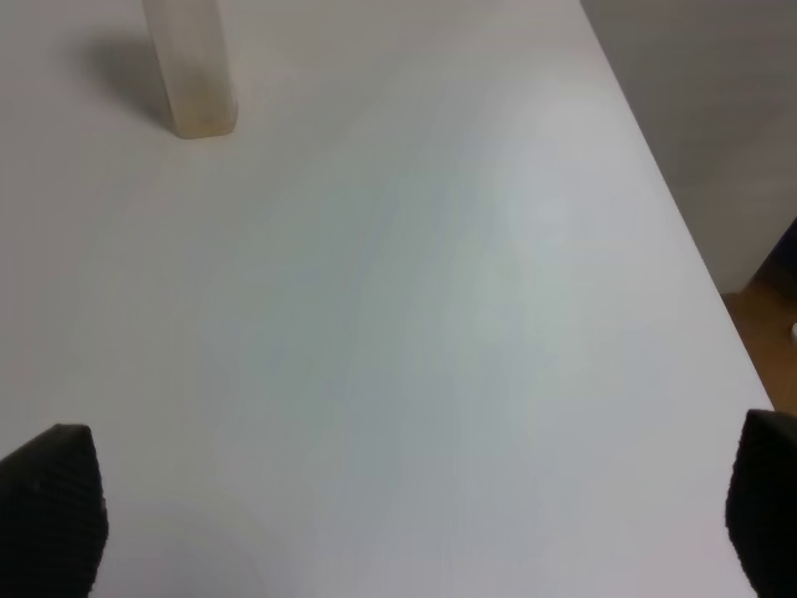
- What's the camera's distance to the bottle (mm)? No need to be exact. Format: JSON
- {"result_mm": 444}
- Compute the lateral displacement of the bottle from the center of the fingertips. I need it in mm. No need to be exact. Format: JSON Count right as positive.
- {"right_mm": -115}
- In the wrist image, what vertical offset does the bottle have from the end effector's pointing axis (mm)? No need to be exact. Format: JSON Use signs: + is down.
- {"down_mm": -46}
